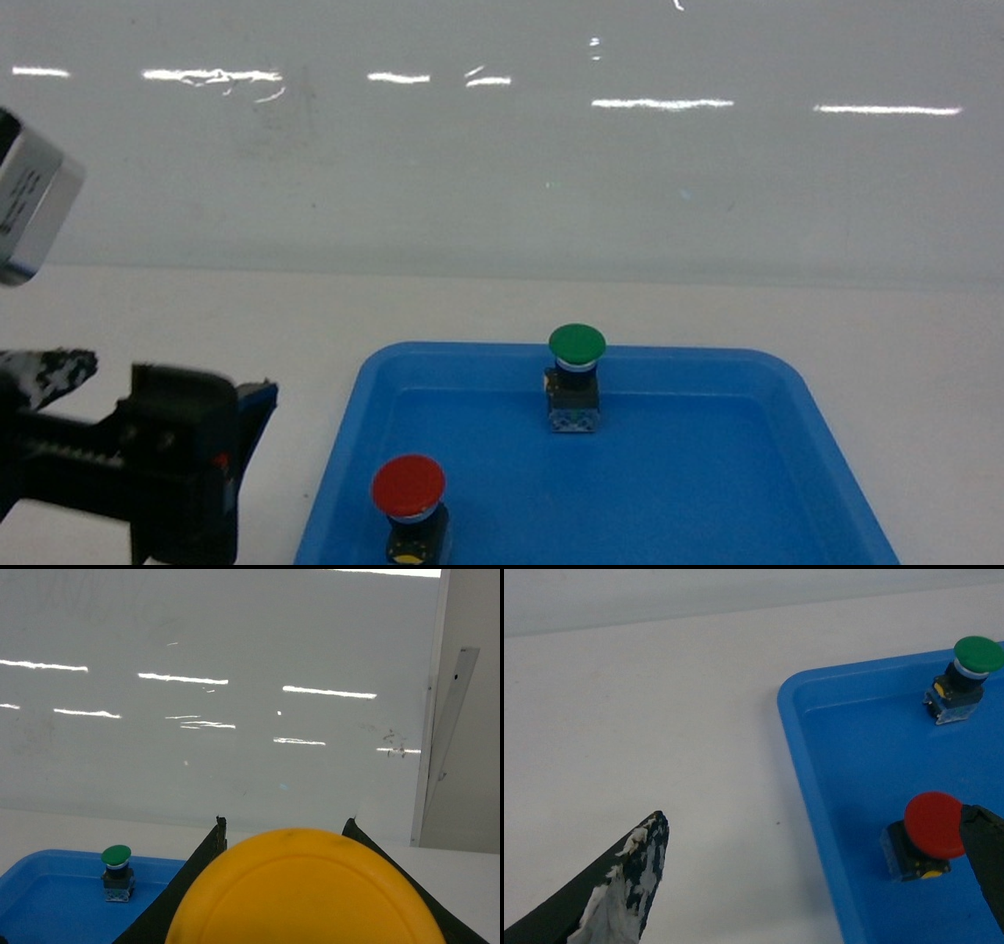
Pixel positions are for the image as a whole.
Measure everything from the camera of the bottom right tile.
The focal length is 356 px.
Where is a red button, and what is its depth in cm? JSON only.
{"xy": [933, 826], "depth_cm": 19.1}
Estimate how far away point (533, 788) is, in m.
0.275
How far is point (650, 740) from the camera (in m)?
0.304
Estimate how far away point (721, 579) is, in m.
0.406
